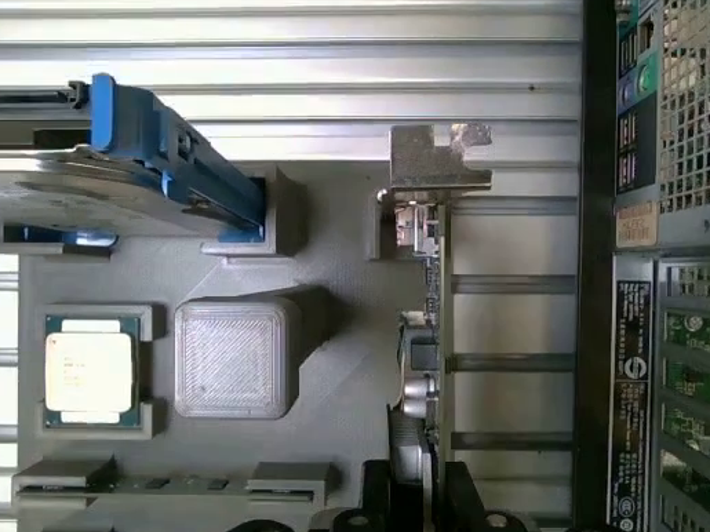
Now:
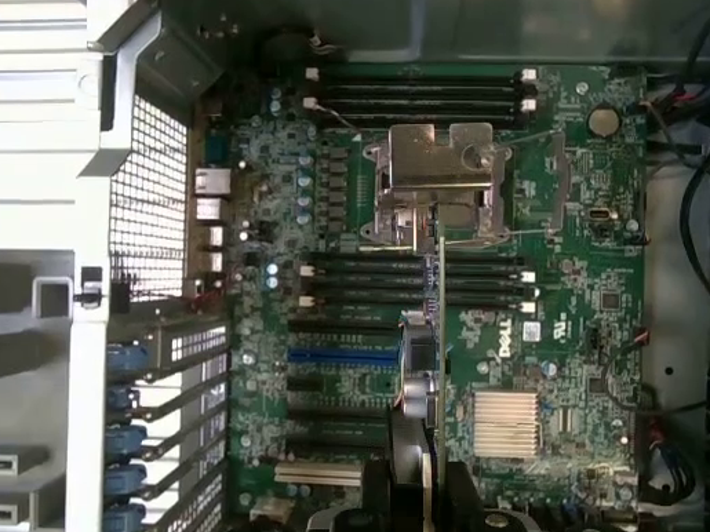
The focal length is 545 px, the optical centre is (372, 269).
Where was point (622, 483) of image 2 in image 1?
out of view
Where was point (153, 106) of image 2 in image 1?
out of view
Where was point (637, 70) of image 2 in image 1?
out of view
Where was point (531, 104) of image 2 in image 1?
out of view
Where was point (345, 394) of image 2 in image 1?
out of view
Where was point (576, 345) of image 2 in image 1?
out of view
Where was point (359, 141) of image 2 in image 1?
out of view
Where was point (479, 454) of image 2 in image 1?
out of view
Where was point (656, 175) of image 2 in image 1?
out of view
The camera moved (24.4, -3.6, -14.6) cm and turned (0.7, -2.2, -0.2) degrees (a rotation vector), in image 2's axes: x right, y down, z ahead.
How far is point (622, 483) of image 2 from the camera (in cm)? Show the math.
Same point in image 1: out of view, so can't triangulate
Depth by eye ≈ 36.4 cm
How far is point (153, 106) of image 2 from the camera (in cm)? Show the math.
Same point in image 1: out of view, so can't triangulate
Depth by eye ≈ 29.2 cm
